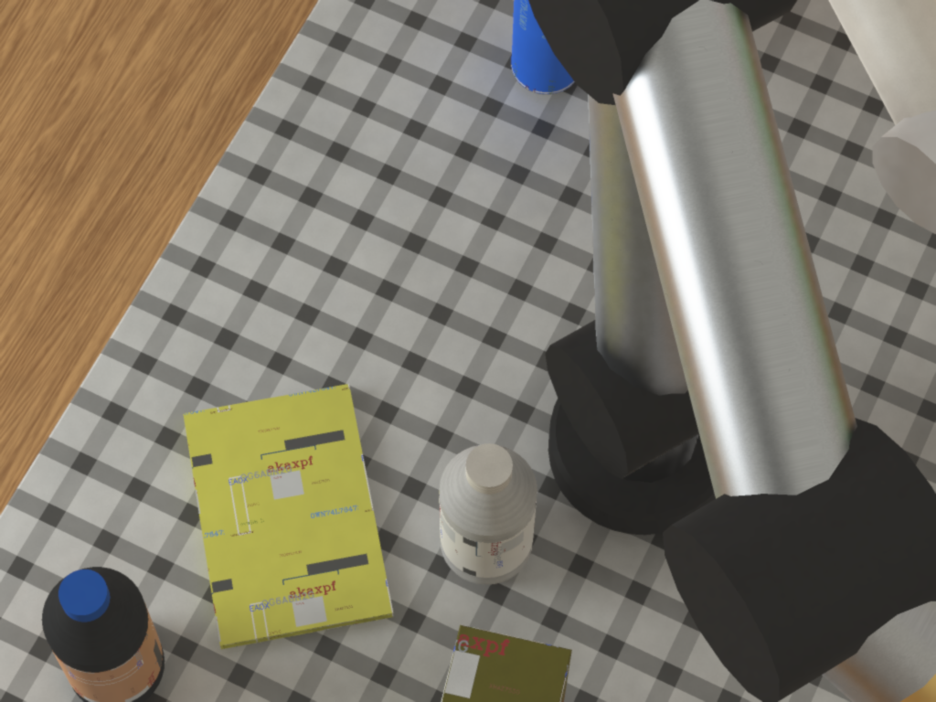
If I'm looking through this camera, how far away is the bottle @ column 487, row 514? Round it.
1.5 metres.
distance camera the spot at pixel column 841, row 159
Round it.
1.7 metres.
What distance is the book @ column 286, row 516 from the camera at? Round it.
1.6 metres.
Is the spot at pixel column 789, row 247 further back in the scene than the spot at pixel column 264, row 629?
Nope.
